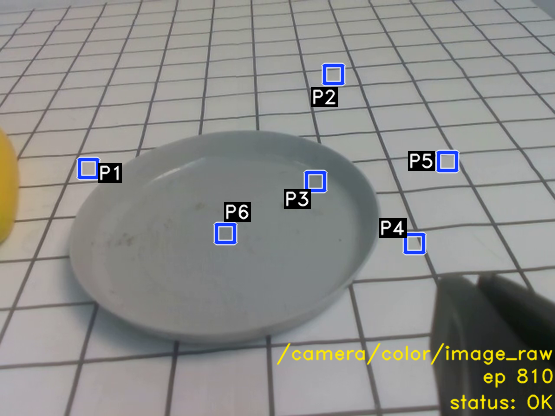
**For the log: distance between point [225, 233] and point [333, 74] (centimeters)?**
24.3

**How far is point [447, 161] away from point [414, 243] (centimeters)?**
9.5

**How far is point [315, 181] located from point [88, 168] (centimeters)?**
17.4

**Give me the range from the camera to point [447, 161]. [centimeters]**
38.6

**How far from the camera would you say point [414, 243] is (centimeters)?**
32.1

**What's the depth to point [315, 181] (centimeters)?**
37.0

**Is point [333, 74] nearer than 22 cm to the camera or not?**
No.

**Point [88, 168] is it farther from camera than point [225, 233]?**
Yes.

